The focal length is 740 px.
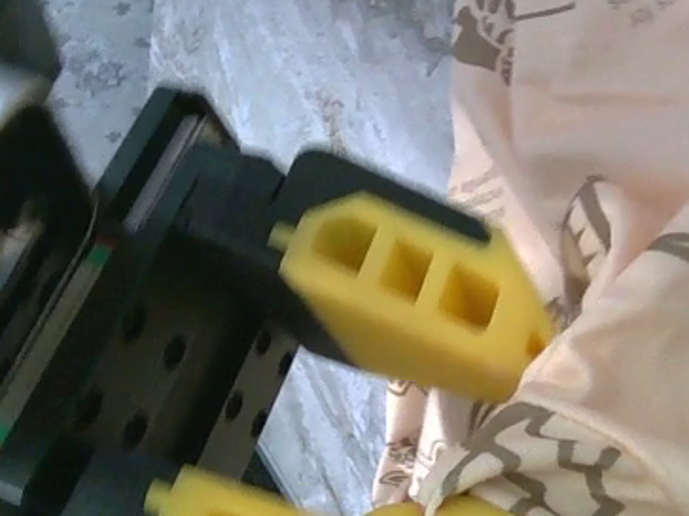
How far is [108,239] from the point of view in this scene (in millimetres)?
138

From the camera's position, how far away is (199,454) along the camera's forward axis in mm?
159

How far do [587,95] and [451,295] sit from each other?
0.096 metres

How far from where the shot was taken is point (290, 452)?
426mm

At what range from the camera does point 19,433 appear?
12.3 cm

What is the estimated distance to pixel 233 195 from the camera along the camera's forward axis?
137 mm

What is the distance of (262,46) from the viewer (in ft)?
1.408

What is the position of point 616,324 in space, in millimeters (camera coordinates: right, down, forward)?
(42, 10, 112)

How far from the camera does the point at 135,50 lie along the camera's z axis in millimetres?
664

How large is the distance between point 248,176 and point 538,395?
0.066 meters

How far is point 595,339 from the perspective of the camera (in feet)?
0.366

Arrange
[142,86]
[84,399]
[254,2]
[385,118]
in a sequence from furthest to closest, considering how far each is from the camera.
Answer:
[142,86] > [254,2] > [385,118] > [84,399]

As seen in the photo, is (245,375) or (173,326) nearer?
(173,326)

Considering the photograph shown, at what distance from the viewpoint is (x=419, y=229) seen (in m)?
0.134

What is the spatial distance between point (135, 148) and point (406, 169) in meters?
0.173

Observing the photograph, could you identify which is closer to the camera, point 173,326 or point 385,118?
point 173,326

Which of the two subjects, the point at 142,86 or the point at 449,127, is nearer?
the point at 449,127

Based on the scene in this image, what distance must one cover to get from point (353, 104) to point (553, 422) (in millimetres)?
263

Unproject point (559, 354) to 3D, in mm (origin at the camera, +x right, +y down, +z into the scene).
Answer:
(34, 15, 113)

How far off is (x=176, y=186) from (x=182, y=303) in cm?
2.3

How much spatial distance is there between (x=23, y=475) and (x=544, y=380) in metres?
0.082

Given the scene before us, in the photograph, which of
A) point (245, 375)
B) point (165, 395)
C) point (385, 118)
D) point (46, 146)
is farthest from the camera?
point (385, 118)

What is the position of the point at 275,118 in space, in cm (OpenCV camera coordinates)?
(-3.8, -7.8, 41.9)
